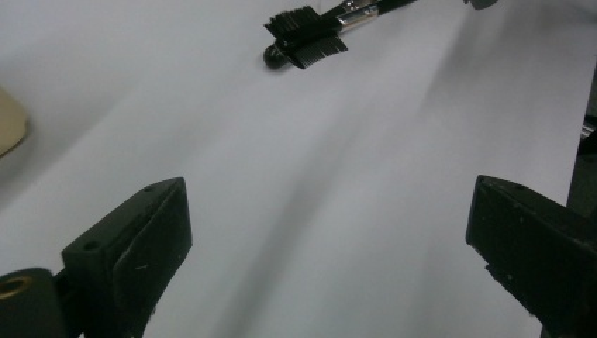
Depth check: which is nearer the camera, point (173,223) or point (190,211)? Reply in plain English.
Point (173,223) is closest.
How far away from the viewer does point (57,90) sit? Reply in plain English.
It's roughly 20.3 cm from the lens.
how about point (200,238), is it farther than 30 cm from the camera
Return a boolean.
false
Compare the depth of point (144,221) and point (162,73); which is closer to the camera? Reply in plain English.
Point (144,221) is in front.
Report the depth value at point (237,235). Reply in plain English.
About 17.3 cm from the camera.
